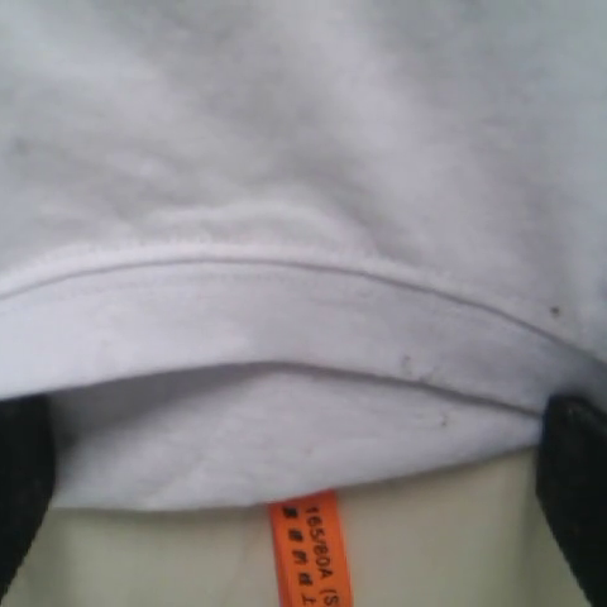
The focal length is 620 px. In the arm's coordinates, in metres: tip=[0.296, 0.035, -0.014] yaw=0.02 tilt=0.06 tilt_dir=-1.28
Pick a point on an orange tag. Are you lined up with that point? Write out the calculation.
Orange tag: at (309, 540)
Spot straight below the gripper: (302, 441)
Error right in the picture ≈ 0.001 m
Error up in the picture ≈ -0.016 m
Picture right, in the arm's axes = (cos(yaw), sin(yaw)) = (cos(0.02), sin(0.02)) = (1.000, 0.020)
Picture up, in the arm's axes = (-sin(yaw), cos(yaw)) = (-0.020, 1.000)
Move = error right × picture right + error up × picture up = 0.001 × (1.000, 0.020) + (-0.016) × (-0.020, 1.000) = (0.001, -0.016) m
New position = tip + move = (0.296, 0.035) + (0.001, -0.016) = (0.297, 0.019) m
Length of the move = √(0.001² + (-0.016)²) = 0.016 m
Lined up (within 0.02 m)? 0.016 < 0.02, so yes
